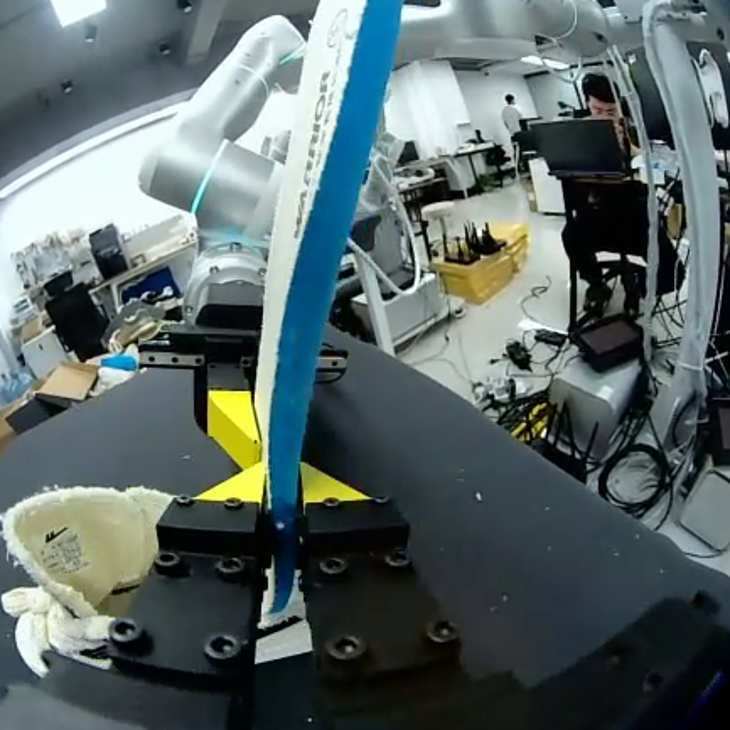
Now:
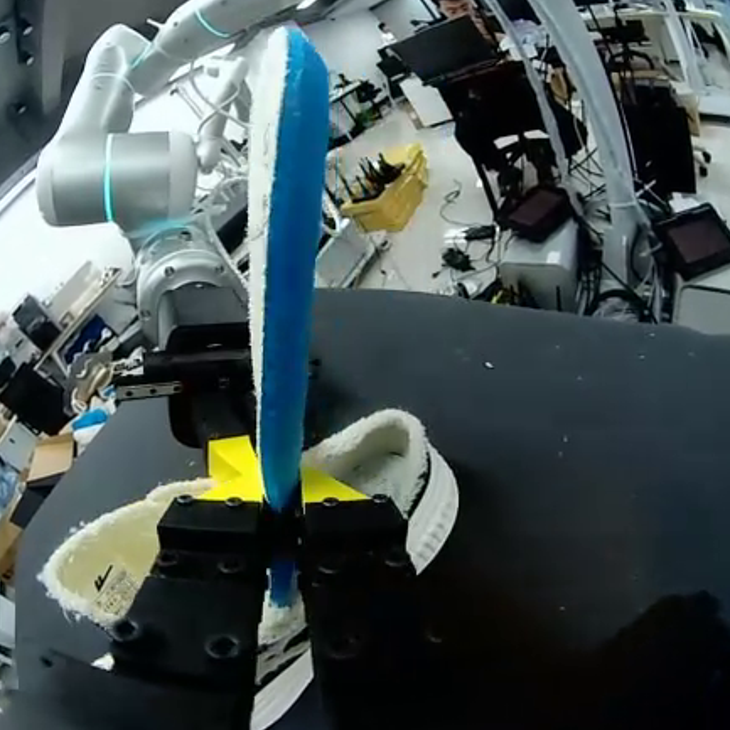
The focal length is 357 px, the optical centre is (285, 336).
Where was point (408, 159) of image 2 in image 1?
[511, 238]
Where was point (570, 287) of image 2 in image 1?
[609, 427]
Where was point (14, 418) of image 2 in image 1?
[51, 328]
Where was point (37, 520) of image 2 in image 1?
[31, 437]
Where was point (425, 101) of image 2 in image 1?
[546, 188]
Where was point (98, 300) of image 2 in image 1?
[174, 255]
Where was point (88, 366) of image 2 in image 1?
[138, 314]
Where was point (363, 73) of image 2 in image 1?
[499, 136]
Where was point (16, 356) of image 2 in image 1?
[77, 273]
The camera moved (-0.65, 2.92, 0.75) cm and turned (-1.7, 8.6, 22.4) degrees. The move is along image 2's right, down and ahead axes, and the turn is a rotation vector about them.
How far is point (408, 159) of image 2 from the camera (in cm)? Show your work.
Same point in image 1: (511, 238)
Lens distortion: too large to triangulate
Estimated depth ~ 218.5 cm
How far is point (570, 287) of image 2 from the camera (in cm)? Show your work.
Same point in image 1: (609, 427)
Lens distortion: too large to triangulate
Estimated depth ~ 71.9 cm
